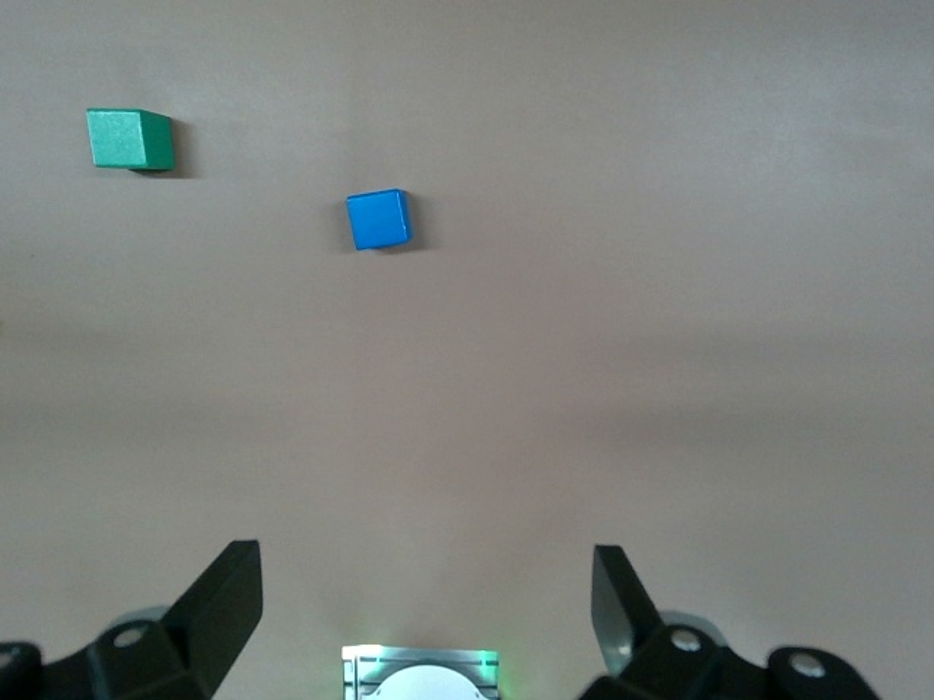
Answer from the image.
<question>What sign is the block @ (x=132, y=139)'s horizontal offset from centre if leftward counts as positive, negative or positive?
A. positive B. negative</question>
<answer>A</answer>
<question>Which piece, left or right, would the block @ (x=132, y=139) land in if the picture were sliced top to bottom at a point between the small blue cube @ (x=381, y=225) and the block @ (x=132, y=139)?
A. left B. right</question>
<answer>A</answer>
